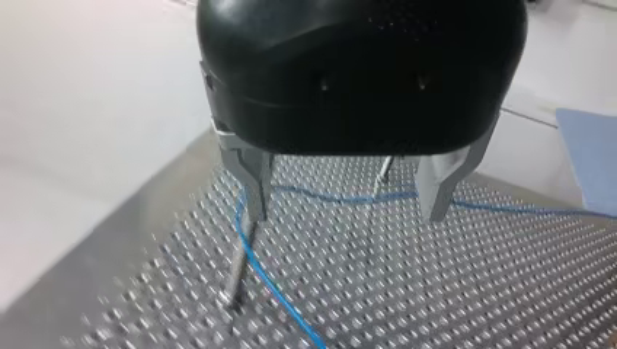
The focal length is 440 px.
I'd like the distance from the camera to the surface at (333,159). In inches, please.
Around 25.5 in
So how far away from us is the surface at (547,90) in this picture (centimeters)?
Around 122.7 cm
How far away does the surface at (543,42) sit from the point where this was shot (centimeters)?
Around 118.3 cm
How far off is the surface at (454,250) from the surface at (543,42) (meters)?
Around 0.925 m
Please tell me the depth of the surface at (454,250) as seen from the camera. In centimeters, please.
Around 51.9 cm
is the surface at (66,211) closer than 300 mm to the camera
No
